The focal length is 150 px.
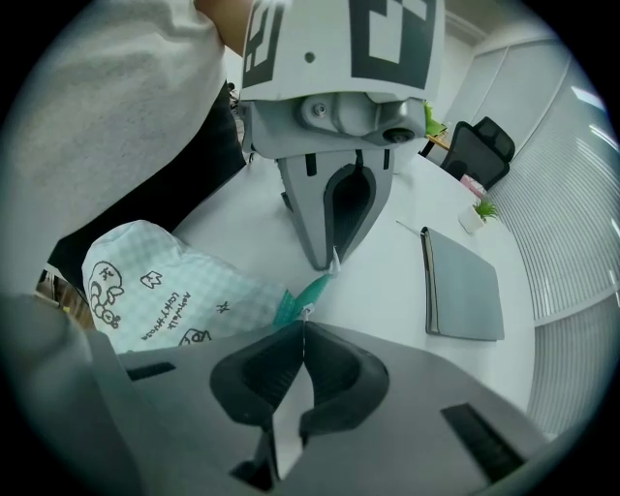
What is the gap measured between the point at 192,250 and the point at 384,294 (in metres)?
0.202

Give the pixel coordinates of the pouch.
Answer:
[164,290]

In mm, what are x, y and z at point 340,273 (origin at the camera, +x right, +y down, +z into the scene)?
(34, 25, 148)

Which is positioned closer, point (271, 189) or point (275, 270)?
point (275, 270)

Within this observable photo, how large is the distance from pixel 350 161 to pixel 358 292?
4.62 inches

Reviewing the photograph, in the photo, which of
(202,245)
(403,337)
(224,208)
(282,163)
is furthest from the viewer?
(224,208)

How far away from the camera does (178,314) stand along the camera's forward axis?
7.8 cm

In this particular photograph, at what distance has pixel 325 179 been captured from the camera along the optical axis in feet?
0.266

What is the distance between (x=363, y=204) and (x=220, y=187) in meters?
0.205

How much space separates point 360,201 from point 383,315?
0.365 ft

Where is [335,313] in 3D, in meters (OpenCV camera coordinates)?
(0.026, 0.059, 0.128)

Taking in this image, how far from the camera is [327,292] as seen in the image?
0.138 m

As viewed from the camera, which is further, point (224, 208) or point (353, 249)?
point (224, 208)

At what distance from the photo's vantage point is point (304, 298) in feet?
0.424

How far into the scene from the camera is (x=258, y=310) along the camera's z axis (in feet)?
0.316

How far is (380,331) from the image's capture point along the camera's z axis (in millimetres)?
123

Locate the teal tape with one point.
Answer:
(302, 290)

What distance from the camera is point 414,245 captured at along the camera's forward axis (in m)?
0.178

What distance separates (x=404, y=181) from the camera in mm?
259
